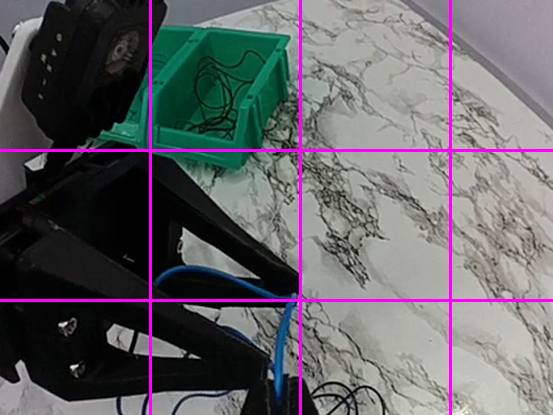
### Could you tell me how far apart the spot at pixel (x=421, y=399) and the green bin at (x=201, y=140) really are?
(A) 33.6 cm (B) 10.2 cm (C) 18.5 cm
(A)

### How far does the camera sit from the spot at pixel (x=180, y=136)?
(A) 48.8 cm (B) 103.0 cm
(A)

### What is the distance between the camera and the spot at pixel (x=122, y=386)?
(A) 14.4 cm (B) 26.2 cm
(A)

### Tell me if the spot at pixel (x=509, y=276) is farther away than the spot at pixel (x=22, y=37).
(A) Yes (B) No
(A)

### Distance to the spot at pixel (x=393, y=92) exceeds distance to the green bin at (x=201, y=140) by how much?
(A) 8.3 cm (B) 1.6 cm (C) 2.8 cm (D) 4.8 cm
(A)

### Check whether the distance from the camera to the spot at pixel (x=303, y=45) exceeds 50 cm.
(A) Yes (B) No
(A)

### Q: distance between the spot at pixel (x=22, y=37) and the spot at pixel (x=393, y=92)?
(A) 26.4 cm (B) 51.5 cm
(B)

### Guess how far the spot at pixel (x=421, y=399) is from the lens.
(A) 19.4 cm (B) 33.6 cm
(B)

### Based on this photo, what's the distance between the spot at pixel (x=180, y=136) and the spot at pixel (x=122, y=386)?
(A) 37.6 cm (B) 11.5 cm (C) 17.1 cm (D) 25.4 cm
(A)

